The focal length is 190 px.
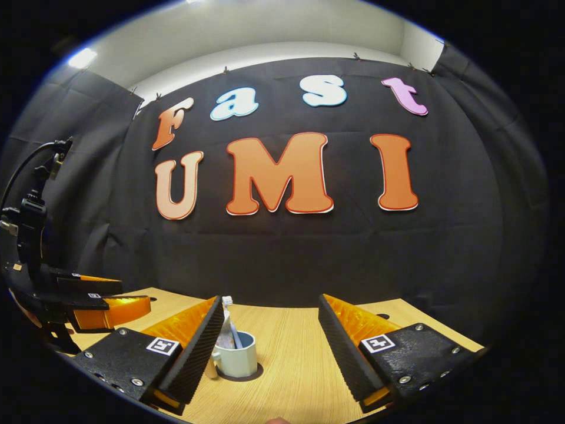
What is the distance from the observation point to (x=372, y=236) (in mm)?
520

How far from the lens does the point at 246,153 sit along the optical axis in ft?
2.01

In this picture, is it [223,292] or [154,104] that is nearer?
[223,292]

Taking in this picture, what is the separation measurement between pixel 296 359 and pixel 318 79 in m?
1.02

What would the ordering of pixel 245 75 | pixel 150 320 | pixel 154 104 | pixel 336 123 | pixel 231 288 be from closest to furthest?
pixel 150 320, pixel 336 123, pixel 231 288, pixel 245 75, pixel 154 104

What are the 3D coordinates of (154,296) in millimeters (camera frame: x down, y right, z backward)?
(386, -510, -557)

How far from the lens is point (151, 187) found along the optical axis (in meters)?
0.72

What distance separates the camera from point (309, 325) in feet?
1.42

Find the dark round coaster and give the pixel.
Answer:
(255, 375)

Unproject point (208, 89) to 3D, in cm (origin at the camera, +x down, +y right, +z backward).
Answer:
(-71.8, -36.0, -71.9)

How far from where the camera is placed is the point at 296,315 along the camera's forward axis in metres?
0.51

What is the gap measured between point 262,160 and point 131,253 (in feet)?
2.65

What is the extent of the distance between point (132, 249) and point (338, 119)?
1.10 metres

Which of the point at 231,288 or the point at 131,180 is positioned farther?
the point at 131,180

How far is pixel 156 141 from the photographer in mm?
753

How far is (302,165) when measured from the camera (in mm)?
569

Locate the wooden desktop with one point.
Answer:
(295, 365)

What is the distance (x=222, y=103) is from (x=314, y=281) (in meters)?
0.89

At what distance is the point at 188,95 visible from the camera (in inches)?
29.51
